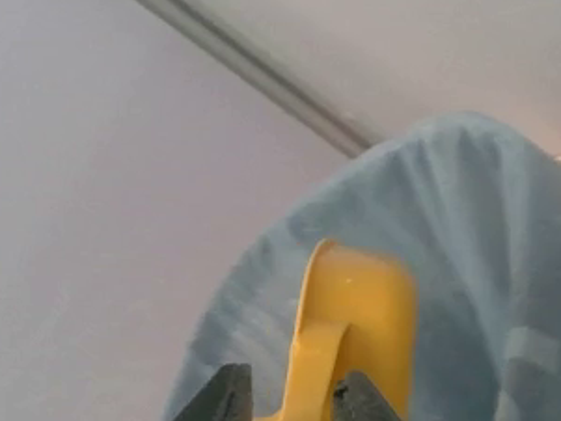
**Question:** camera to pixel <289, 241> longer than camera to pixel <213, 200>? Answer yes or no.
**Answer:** no

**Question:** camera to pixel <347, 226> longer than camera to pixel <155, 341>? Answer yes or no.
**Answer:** no

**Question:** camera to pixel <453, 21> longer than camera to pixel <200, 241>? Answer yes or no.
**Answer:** no

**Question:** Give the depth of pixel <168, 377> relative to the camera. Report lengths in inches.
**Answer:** about 32.7 in

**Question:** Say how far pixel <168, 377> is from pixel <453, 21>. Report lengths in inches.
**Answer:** about 18.3 in

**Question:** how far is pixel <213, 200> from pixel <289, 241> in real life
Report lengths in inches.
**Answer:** about 15.4 in

